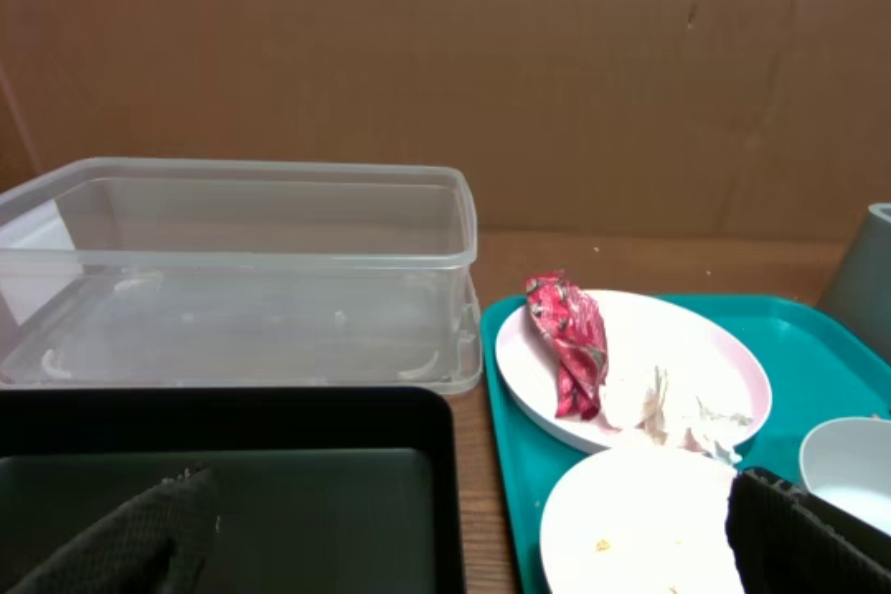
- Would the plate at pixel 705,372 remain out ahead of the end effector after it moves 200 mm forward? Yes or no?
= Yes
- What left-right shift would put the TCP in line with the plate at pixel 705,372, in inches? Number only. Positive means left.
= -6.6
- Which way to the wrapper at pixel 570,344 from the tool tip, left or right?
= right
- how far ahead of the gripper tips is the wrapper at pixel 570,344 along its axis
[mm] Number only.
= 250
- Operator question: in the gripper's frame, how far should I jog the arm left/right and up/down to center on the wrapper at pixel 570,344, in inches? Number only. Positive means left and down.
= [-2.6, 4.7]
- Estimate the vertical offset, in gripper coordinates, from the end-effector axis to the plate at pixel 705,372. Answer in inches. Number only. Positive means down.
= 5.8
